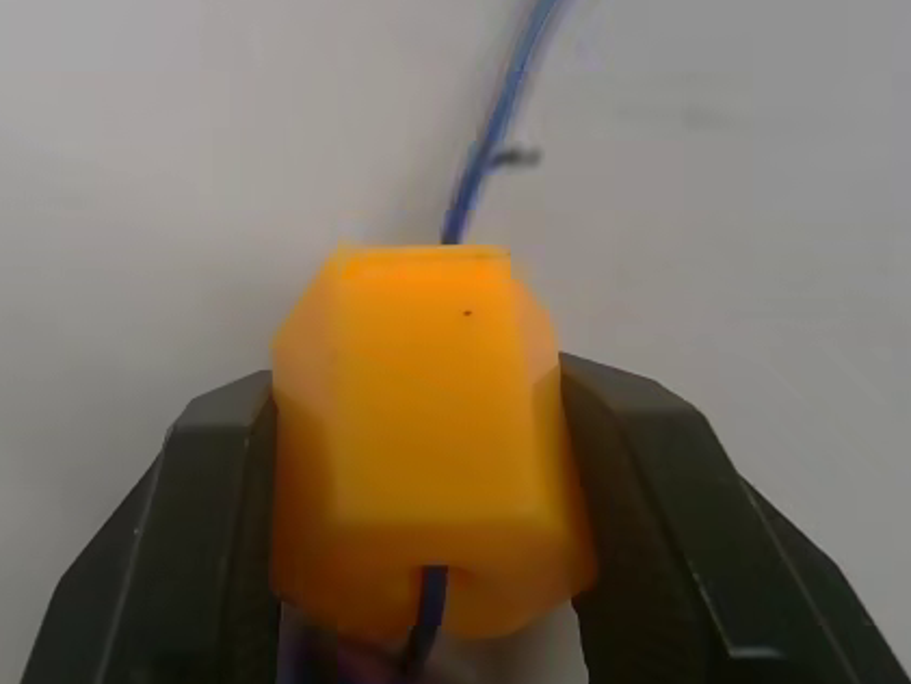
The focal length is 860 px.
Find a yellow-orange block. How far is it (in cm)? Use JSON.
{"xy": [420, 453], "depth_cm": 7.8}
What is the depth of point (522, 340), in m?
0.084
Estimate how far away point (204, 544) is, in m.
0.065
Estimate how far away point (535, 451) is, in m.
0.078
